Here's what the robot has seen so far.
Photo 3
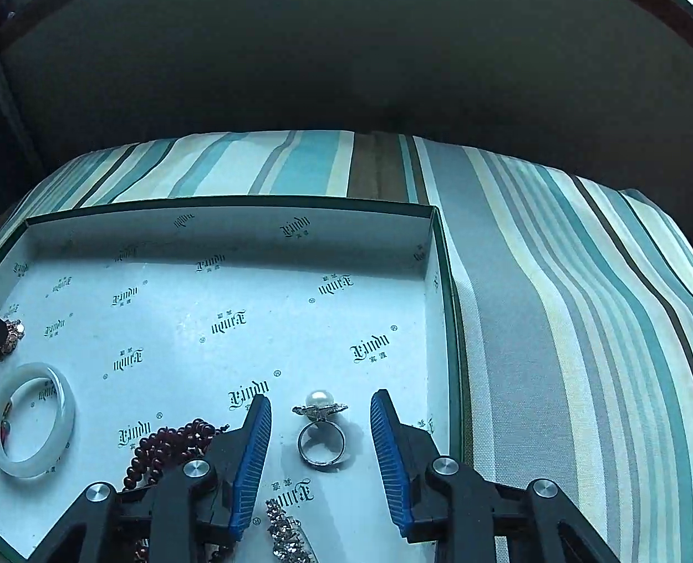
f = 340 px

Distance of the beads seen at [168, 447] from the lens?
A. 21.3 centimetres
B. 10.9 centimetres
B. 10.9 centimetres
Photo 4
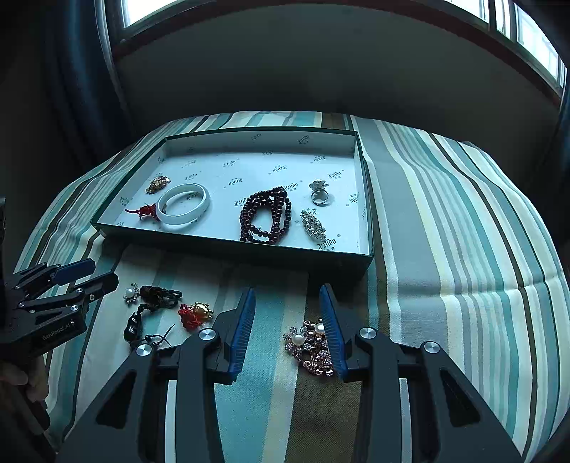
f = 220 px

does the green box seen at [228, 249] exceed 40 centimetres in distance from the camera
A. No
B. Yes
A. No
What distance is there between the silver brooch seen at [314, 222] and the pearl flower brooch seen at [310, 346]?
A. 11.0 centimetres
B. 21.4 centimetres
A. 11.0 centimetres
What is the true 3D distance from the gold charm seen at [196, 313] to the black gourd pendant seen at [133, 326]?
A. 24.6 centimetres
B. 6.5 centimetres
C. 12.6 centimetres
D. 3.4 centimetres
B. 6.5 centimetres
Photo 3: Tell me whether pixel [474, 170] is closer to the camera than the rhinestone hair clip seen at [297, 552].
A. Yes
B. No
B. No
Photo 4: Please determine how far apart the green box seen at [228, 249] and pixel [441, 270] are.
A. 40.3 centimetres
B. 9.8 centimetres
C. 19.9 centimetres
C. 19.9 centimetres
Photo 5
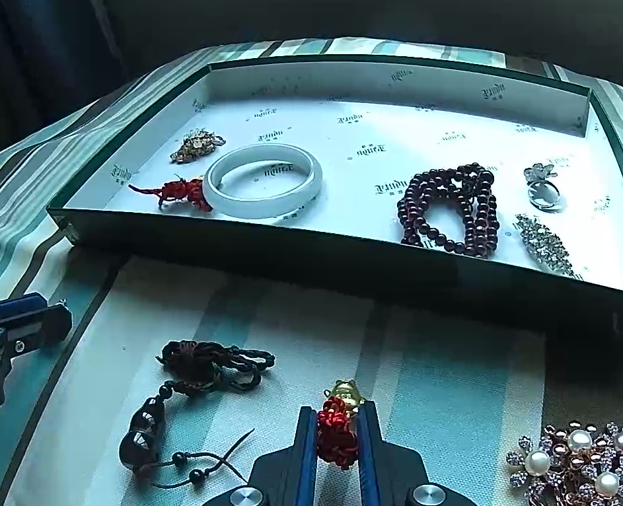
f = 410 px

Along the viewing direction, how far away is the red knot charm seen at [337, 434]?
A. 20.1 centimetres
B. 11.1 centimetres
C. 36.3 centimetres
B. 11.1 centimetres
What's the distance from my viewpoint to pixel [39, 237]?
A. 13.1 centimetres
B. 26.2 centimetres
B. 26.2 centimetres
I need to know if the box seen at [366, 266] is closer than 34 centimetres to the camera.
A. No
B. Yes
B. Yes
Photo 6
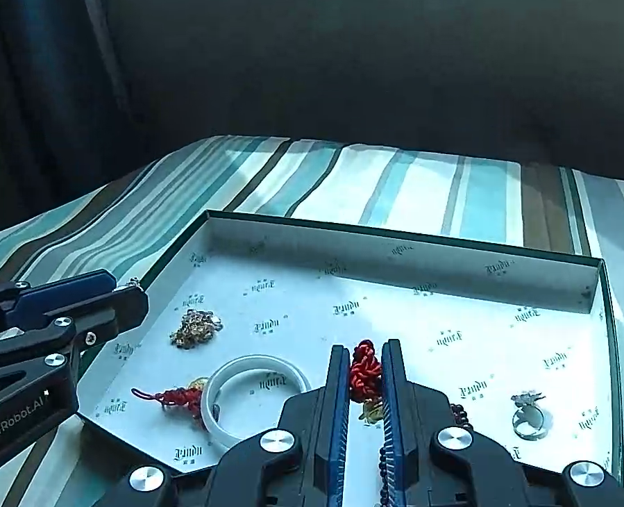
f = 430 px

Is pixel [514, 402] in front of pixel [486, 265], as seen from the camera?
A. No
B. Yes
B. Yes
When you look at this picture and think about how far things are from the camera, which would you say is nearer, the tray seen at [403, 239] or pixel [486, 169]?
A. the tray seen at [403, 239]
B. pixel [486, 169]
A. the tray seen at [403, 239]
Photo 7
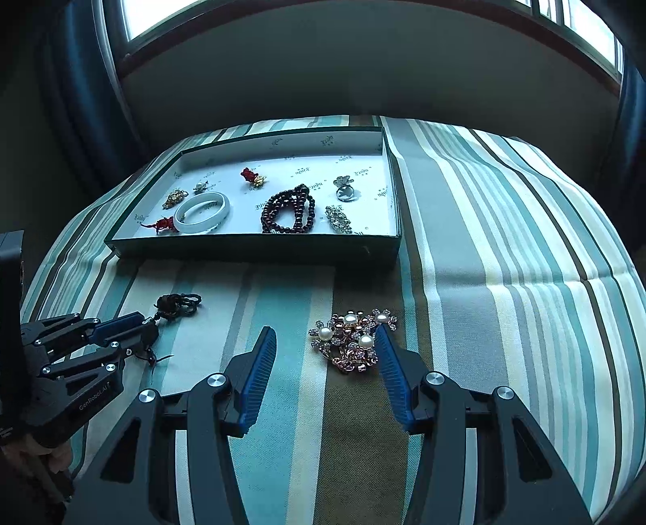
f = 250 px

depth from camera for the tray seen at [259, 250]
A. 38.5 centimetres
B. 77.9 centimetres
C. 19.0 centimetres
C. 19.0 centimetres
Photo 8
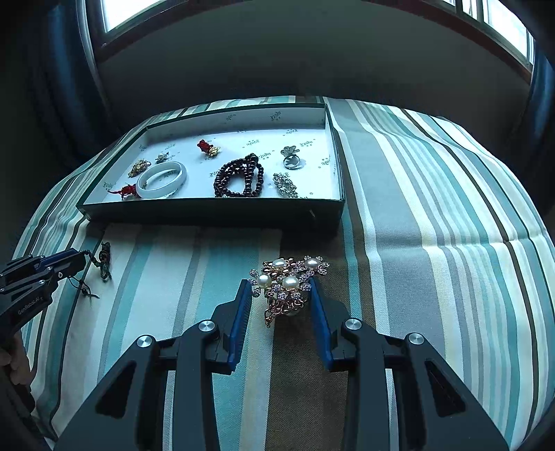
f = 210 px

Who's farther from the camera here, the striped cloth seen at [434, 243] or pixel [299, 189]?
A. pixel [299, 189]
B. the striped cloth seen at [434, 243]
A. pixel [299, 189]
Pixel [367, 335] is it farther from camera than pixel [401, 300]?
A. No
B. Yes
A. No
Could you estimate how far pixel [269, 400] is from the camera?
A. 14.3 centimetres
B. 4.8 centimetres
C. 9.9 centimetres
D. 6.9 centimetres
C. 9.9 centimetres
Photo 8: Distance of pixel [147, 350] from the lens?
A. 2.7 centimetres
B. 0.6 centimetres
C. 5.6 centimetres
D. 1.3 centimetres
C. 5.6 centimetres
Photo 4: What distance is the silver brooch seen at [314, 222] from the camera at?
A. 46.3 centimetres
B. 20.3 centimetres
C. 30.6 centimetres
B. 20.3 centimetres
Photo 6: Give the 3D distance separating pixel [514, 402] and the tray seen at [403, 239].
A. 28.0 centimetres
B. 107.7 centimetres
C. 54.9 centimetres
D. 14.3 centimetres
D. 14.3 centimetres
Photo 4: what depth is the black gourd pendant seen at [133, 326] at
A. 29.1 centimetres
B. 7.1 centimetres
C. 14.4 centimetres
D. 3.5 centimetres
C. 14.4 centimetres
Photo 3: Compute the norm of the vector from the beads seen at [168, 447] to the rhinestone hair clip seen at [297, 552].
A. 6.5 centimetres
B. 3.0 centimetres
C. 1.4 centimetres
A. 6.5 centimetres
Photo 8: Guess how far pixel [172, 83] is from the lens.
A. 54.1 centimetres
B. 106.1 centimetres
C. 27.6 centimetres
A. 54.1 centimetres
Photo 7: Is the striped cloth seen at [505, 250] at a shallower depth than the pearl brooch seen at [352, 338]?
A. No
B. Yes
A. No
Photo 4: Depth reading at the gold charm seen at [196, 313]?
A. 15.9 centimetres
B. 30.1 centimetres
A. 15.9 centimetres
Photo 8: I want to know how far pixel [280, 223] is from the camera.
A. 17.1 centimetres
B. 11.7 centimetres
A. 17.1 centimetres
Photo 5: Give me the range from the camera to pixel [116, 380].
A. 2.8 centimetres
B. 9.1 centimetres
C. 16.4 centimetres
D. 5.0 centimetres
C. 16.4 centimetres
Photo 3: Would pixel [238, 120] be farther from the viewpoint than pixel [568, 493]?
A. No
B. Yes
B. Yes
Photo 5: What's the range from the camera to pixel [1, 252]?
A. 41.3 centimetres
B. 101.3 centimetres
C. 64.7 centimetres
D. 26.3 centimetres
D. 26.3 centimetres
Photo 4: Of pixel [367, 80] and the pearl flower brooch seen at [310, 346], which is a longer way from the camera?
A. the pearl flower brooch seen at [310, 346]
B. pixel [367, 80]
B. pixel [367, 80]
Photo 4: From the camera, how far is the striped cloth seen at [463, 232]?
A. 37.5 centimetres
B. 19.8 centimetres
B. 19.8 centimetres
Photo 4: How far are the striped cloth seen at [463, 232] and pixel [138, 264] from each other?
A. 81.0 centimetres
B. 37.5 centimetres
B. 37.5 centimetres
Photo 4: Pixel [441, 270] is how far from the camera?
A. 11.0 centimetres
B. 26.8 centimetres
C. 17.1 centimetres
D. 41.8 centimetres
C. 17.1 centimetres
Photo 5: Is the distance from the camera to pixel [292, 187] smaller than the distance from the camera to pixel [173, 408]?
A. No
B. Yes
A. No
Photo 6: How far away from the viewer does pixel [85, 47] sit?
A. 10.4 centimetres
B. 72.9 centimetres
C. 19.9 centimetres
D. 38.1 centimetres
B. 72.9 centimetres
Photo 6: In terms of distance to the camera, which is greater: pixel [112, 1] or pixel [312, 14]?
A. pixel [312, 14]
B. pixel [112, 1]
B. pixel [112, 1]
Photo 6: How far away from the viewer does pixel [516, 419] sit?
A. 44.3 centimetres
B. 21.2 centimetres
B. 21.2 centimetres
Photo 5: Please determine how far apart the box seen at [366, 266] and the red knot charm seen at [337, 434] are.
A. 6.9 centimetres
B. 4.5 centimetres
A. 6.9 centimetres
